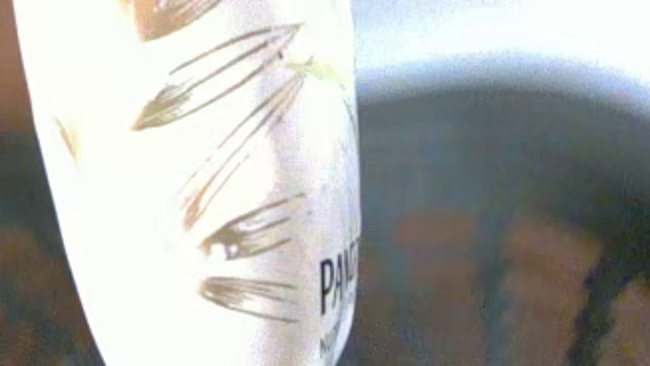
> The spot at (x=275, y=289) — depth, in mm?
61 millimetres.
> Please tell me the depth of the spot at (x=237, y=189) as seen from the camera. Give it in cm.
6.0 centimetres.
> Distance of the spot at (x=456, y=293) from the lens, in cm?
23.6 centimetres.
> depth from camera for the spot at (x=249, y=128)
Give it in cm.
6.1 centimetres.
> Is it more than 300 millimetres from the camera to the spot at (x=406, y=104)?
No.
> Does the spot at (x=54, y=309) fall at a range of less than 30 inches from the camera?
Yes.
